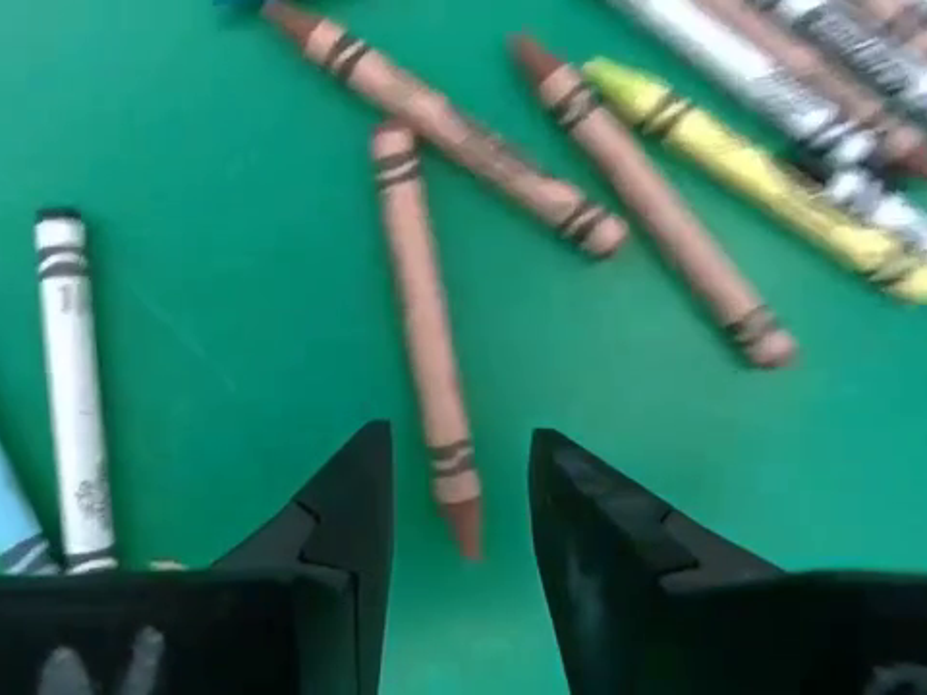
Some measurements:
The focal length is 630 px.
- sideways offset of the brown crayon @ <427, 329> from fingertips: Left: 0.2 inches.
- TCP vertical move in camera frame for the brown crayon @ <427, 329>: Up.
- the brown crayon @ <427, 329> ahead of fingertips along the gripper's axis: 1.1 inches.
